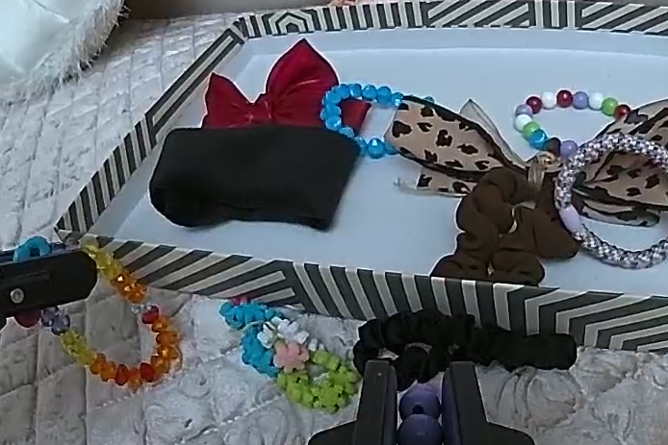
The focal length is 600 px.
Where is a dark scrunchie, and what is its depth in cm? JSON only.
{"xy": [424, 344], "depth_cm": 22.0}
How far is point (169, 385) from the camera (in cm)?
23.9
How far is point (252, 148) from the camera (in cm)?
29.4
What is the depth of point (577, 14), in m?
0.349
